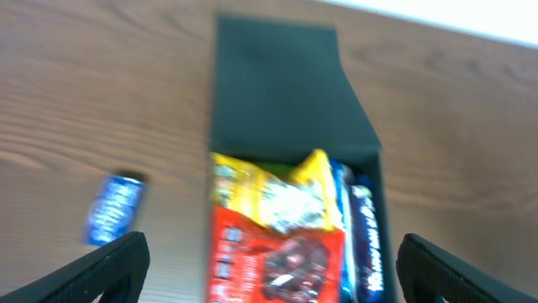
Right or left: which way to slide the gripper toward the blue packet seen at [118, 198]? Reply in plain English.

To center on the blue packet seen at [118, 198], the arm must translate left.

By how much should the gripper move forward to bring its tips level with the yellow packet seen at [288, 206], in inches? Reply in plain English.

Counting only the direction the gripper points, the yellow packet seen at [288, 206] is ahead of the jaw tips by 7.0 in.

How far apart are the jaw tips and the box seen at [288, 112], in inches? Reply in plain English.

Straight-line range from the fingertips to the box seen at [288, 112]: 10.2 in.

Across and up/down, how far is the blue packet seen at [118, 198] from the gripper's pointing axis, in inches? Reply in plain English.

Aligning the claw with the blue packet seen at [118, 198] in the gripper frame takes 6.7 in to the left and 4.3 in down.

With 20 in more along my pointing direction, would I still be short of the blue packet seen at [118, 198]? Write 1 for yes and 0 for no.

0

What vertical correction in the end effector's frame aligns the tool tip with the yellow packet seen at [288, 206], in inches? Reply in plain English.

The up/down move of the end effector in its own frame that lines it up with the yellow packet seen at [288, 206] is 4.6 in down.

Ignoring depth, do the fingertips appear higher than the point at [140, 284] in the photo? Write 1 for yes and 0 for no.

1.

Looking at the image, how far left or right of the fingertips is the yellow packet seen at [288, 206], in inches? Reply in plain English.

The left/right gap between the gripper fingers and the yellow packet seen at [288, 206] measures 0.8 in to the right.

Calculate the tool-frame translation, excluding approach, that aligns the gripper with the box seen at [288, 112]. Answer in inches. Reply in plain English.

The sideways and vertical offset from the gripper's axis to the box seen at [288, 112] is 0.9 in to the right and 1.3 in down.

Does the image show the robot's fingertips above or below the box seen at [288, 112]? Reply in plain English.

In the image, the robot's fingertips are below the box seen at [288, 112].

